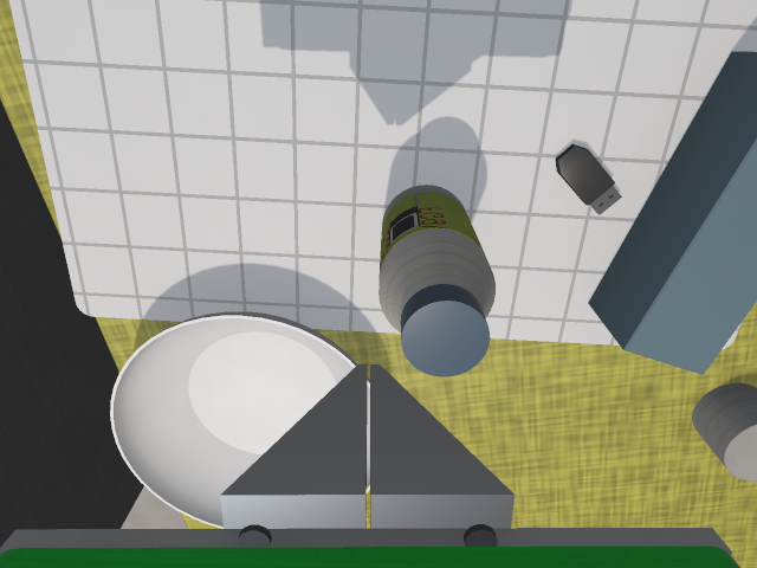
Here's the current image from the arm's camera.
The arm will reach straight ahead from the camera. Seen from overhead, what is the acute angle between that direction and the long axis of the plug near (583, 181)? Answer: 48°.
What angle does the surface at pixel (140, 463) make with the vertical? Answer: 18°.
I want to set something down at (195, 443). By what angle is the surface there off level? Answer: 40°.
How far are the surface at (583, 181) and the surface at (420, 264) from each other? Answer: 0.12 metres.
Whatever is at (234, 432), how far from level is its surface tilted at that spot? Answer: 0°.
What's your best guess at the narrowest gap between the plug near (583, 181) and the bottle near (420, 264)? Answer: 0.05 metres.
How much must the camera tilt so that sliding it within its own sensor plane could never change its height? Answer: 25°.
